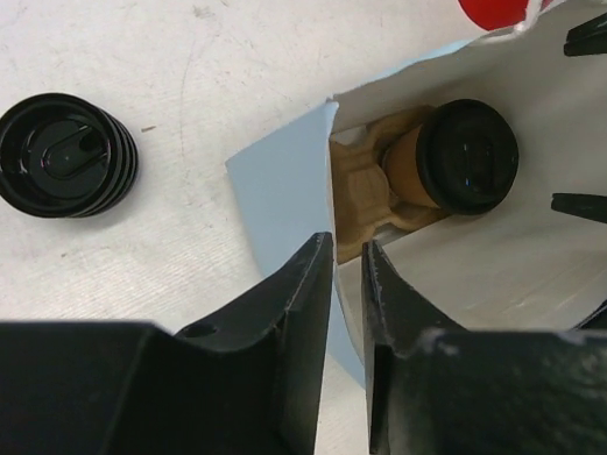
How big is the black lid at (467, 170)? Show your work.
Actual span ≈ 8.8 cm
Edges: (467, 99), (467, 214)
Span in pixels = 214 − 99 = 115 px
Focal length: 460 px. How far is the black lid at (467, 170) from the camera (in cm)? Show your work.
Depth = focal length × actual span / span in pixels = 460 × 8.8 / 115 = 35.2 cm
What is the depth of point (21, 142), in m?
0.329
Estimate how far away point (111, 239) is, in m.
0.372
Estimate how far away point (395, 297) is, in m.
0.093
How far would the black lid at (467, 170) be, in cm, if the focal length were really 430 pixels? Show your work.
Depth = focal length × actual span / span in pixels = 430 × 8.8 / 115 = 32.9 cm
